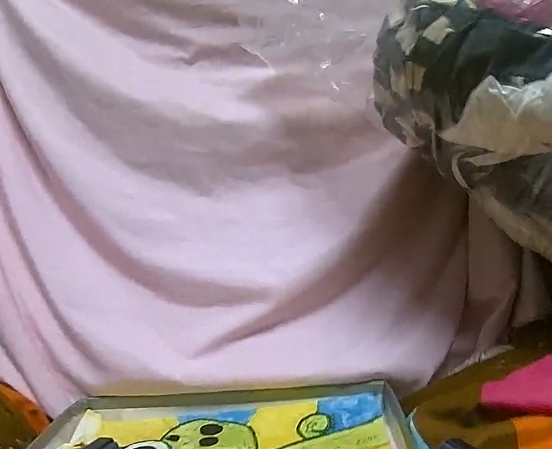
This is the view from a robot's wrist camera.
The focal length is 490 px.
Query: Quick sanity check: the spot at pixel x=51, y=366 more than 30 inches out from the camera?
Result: No.
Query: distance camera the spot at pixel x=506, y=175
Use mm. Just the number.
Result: 393
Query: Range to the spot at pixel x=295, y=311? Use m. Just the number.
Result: 0.537
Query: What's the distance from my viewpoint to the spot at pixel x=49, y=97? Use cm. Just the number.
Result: 60.2
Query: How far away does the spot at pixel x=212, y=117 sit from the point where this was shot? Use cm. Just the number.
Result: 58.9
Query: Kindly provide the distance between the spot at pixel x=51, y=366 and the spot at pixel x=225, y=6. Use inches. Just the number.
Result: 19.8
